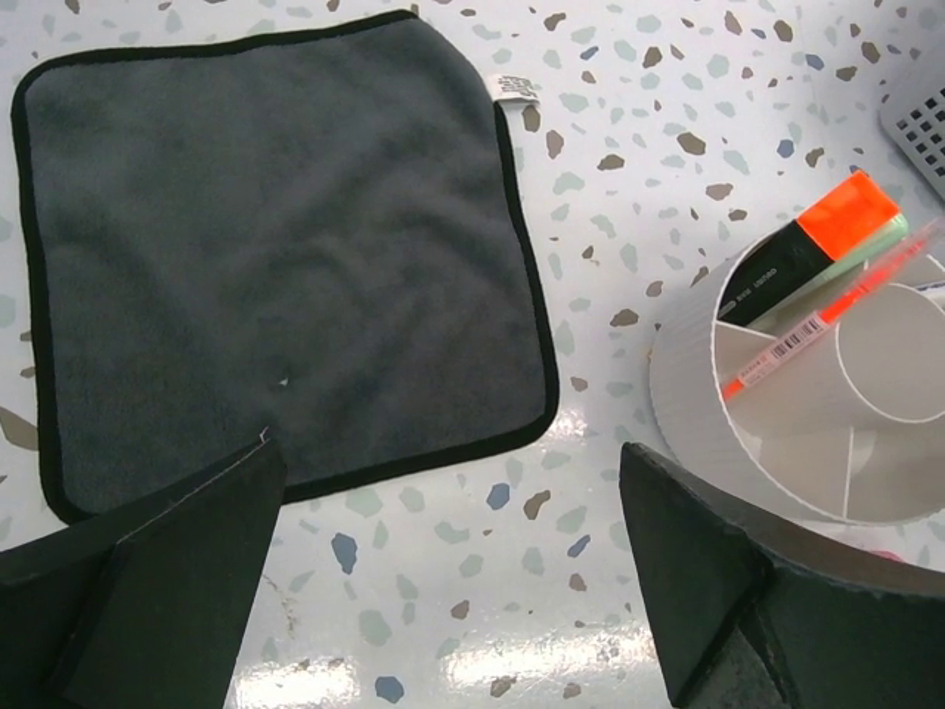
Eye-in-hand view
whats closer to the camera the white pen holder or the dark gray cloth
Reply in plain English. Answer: In this photo, of the white pen holder and the dark gray cloth, the one closer to the camera is the white pen holder.
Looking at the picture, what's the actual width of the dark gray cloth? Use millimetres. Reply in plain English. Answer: Side to side, the width of the dark gray cloth is about 281 mm.
